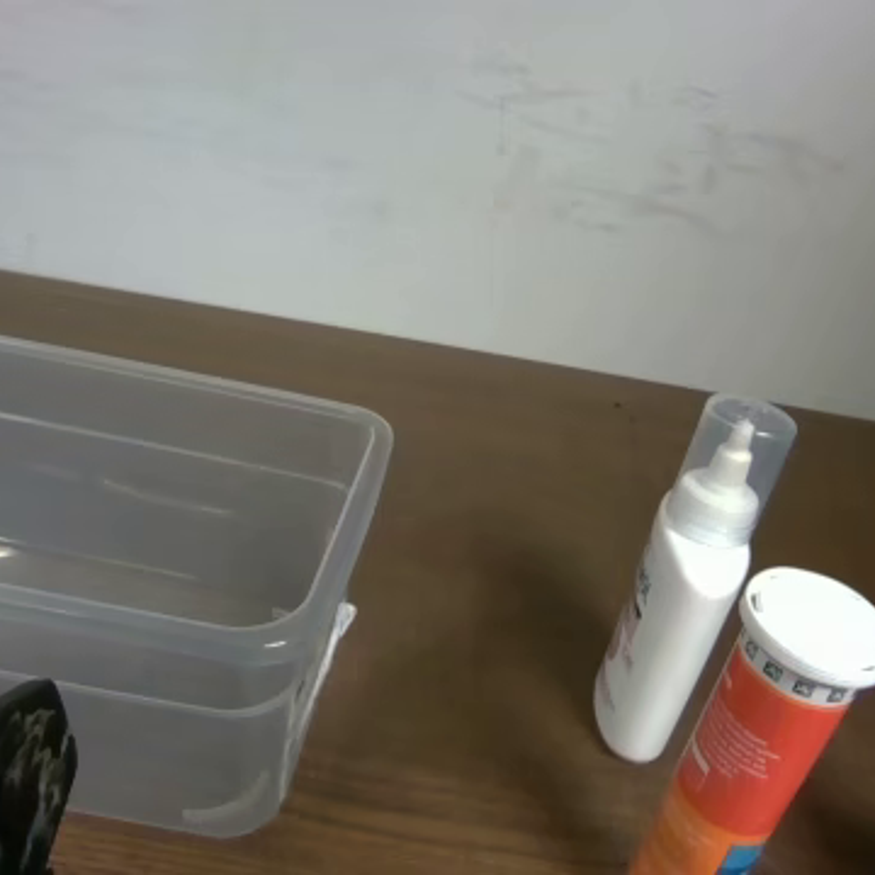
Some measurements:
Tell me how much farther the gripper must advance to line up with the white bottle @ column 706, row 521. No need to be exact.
0.16 m
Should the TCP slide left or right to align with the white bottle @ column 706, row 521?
Right
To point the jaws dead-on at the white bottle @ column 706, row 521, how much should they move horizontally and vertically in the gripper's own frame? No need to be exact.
0.09 m right, 0.06 m down
